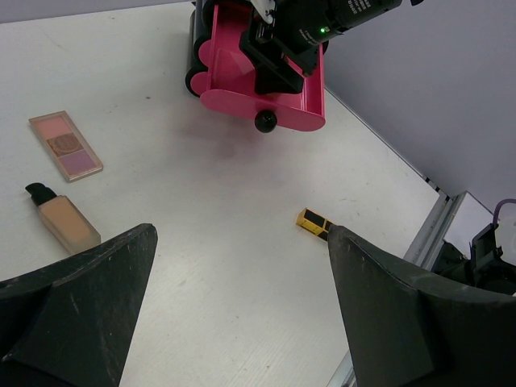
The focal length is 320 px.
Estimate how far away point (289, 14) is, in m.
0.32
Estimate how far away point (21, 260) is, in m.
0.33
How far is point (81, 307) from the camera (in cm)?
8.8
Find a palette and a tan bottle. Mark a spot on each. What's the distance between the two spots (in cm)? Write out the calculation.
Palette: pixel (56, 131), depth ≈ 41.7 cm
Tan bottle: pixel (63, 219), depth ≈ 33.8 cm
Offset in the image plane ≈ 12.5 cm
Depth offset = 41.7 − 33.8 = 7.9 cm
Total distance = √(offset in the image plane² + depth offset²) = √(12.5² + 7.9²) = 14.8 cm
